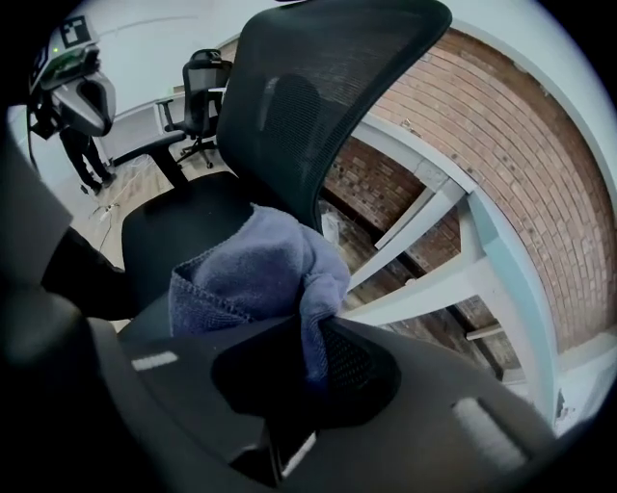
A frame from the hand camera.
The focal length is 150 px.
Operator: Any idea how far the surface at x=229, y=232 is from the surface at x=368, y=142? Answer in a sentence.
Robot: The actual distance between the surface at x=229, y=232 and the surface at x=368, y=142 is close to 41.7 centimetres.
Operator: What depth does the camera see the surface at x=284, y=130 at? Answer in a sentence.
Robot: From where the picture was taken, the surface at x=284, y=130 is about 23.2 centimetres away.
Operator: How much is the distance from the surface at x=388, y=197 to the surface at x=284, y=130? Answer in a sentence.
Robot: The straight-line distance between the surface at x=388, y=197 and the surface at x=284, y=130 is 84.6 centimetres.
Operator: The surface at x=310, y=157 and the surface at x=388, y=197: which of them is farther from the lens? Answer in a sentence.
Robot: Of the surface at x=310, y=157 and the surface at x=388, y=197, the camera is farther from the surface at x=388, y=197.
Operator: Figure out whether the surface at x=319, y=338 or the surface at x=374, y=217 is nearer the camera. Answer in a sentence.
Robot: Between the surface at x=374, y=217 and the surface at x=319, y=338, the one more in the foreground is the surface at x=319, y=338.
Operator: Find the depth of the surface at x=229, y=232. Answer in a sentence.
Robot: From the viewpoint of this photo, the surface at x=229, y=232 is 33.6 centimetres away.
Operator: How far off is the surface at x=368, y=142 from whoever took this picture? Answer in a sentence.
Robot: Looking through the camera, the surface at x=368, y=142 is about 30.8 centimetres away.
